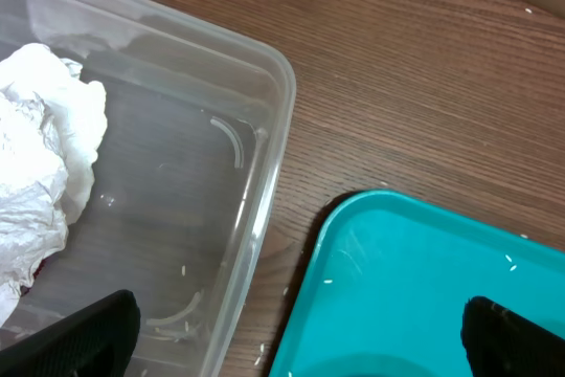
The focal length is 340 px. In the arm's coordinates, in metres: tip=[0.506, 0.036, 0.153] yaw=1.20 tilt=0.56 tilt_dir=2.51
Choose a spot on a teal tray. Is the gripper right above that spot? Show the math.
Teal tray: pixel (437, 273)
Going straight down, the gripper lands at: (266, 253)
Offset right in the picture: about 0.133 m
Offset up in the picture: about -0.016 m
Picture right, in the arm's axes = (cos(yaw), sin(yaw)) = (cos(1.20), sin(1.20)) = (0.362, 0.932)
Picture up, in the arm's axes = (-sin(yaw), cos(yaw)) = (-0.932, 0.362)
Move = offset right * picture right + offset up * picture up = 0.133 * (0.362, 0.932) + (-0.016) * (-0.932, 0.362) = (0.063, 0.118) m
Target = tip + move = (0.506, 0.036) + (0.063, 0.118) = (0.569, 0.154) m
Distance to move = sqrt(0.063^2 + 0.118^2) = 0.134 m
Lined up (within 0.02 m)? 0.134 >= 0.02, so no
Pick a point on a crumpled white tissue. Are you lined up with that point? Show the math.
Crumpled white tissue: pixel (24, 178)
Going straight down, the gripper lands at: (266, 253)
Offset right in the picture: about -0.132 m
Offset up in the picture: about 0.044 m
Picture right, in the arm's axes = (cos(yaw), sin(yaw)) = (cos(1.20), sin(1.20)) = (0.362, 0.932)
Picture up, in the arm's axes = (-sin(yaw), cos(yaw)) = (-0.932, 0.362)
Move = offset right * picture right + offset up * picture up = -0.132 * (0.362, 0.932) + 0.044 * (-0.932, 0.362) = (-0.089, -0.107) m
Target = tip + move = (0.506, 0.036) + (-0.089, -0.107) = (0.417, -0.071) m
Distance to move = sqrt((-0.089)^2 + (-0.107)^2) = 0.139 m
Lined up (within 0.02 m)? 0.139 >= 0.02, so no
